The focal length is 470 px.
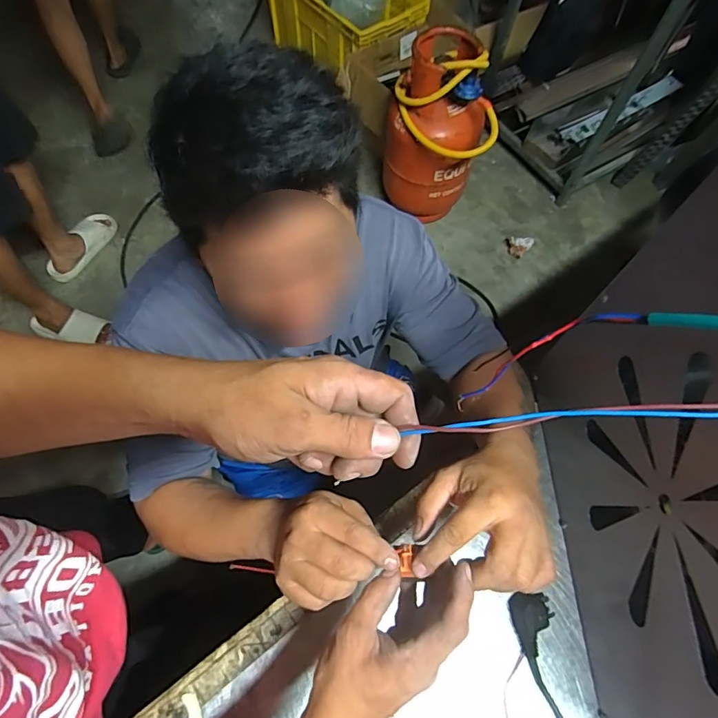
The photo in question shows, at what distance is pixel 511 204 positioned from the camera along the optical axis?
1832mm

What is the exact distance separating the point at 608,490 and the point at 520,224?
4.758 ft

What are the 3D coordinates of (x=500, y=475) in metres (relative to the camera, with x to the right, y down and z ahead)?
(0.118, 0.097, 0.388)

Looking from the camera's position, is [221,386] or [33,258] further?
[33,258]

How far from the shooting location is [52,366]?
259 millimetres

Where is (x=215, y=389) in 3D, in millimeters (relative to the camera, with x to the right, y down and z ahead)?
(-77, 16, 249)

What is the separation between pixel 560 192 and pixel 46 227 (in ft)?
6.09

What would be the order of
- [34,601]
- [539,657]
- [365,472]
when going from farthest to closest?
[539,657]
[34,601]
[365,472]

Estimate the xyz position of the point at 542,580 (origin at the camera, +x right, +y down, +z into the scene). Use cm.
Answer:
(14.2, 17.1, 35.9)

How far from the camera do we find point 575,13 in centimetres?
118.6

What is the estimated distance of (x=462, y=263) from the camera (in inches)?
68.08

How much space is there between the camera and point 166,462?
578mm

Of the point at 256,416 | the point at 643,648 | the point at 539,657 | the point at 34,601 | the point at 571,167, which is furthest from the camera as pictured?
the point at 571,167

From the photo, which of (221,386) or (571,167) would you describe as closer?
(221,386)

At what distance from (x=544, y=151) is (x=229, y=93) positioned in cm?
184.5

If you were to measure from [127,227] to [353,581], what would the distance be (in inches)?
71.28

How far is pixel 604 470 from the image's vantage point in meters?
0.55

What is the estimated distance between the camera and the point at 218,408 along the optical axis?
0.24 meters

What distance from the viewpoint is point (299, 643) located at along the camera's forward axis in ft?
1.66

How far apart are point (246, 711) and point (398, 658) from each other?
0.852 ft

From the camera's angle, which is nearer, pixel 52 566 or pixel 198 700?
pixel 52 566

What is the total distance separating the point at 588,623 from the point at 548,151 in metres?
1.82

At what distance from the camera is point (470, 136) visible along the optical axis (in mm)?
1441
